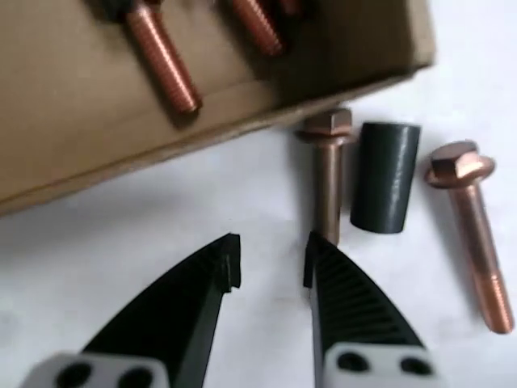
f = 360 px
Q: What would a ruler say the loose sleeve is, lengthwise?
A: 3.5 centimetres
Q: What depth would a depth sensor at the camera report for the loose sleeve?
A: 11.4 centimetres
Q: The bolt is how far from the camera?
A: 12.1 centimetres
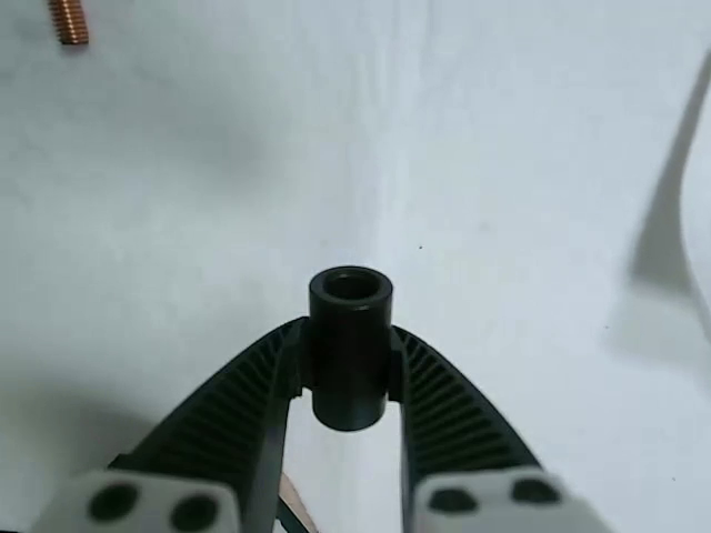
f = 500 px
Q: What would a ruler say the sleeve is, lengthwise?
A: 4.5 centimetres
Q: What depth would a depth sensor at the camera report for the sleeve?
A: 13.0 centimetres
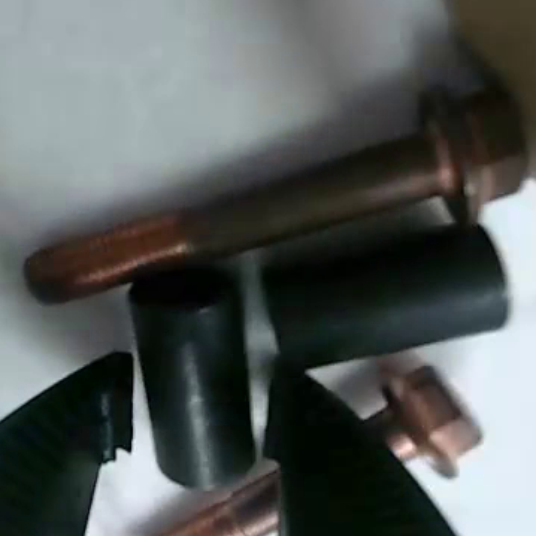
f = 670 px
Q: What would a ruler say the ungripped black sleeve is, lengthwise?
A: 3.8 centimetres
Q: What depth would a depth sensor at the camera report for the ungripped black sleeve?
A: 10.3 centimetres
